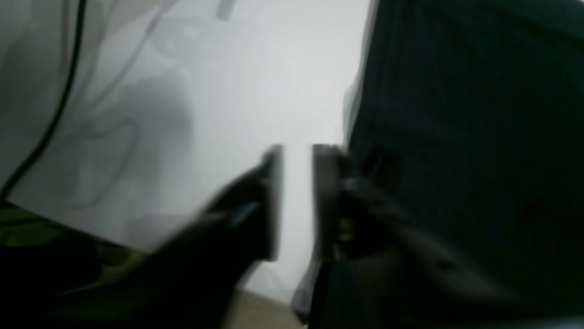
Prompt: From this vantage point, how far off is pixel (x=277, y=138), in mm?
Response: about 215 mm

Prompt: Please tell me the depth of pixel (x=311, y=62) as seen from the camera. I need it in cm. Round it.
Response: about 22 cm

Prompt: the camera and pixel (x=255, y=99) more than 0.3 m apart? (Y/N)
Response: N

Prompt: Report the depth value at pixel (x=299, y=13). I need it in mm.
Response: about 219 mm

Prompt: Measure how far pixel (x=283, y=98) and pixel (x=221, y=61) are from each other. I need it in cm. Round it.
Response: about 6 cm

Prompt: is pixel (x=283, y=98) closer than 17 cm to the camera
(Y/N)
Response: N

